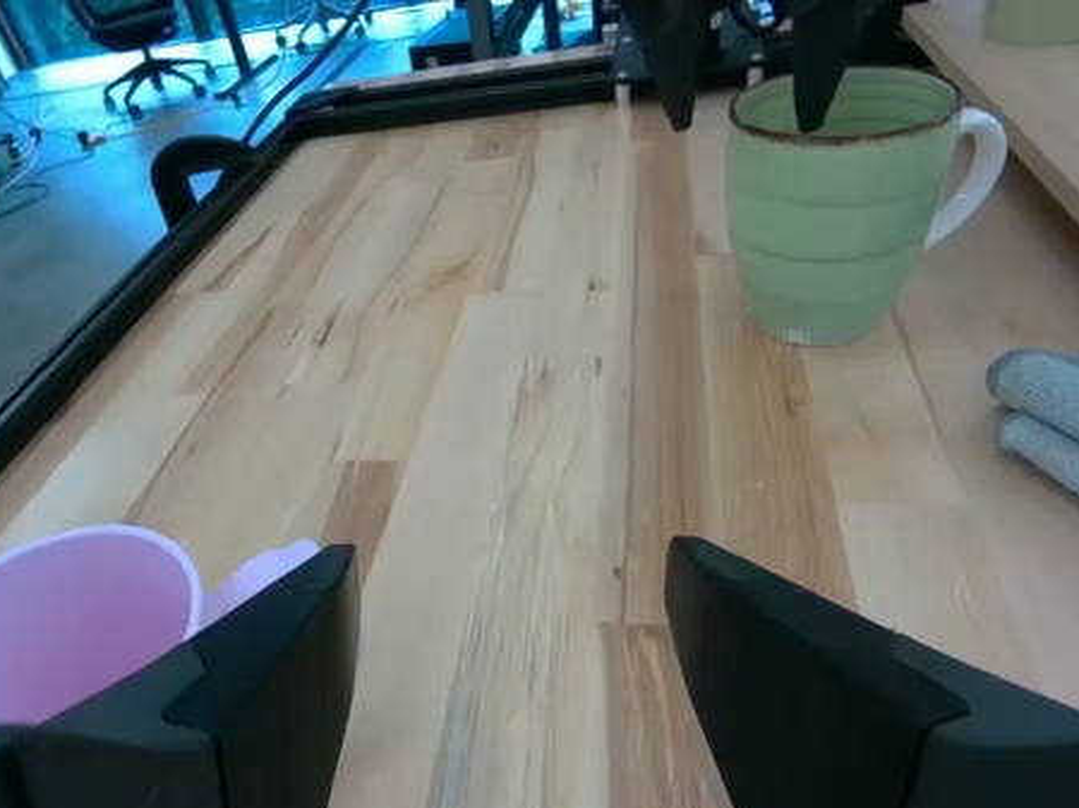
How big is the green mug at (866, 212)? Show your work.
Actual size ≈ 11.6 cm
Opposite edges: (866, 68), (866, 332)
Size in pixels = 332 - 68 = 264 px
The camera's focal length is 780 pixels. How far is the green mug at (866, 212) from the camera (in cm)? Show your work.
Depth = focal length × actual size / size in pixels = 780 × 11.6 / 264 = 34.3 cm
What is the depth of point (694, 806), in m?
0.219
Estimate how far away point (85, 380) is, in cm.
47.6
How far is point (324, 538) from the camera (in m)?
0.331
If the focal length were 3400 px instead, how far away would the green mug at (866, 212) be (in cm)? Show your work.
Depth = focal length × actual size / size in pixels = 3400 × 11.6 / 264 = 149.4 cm
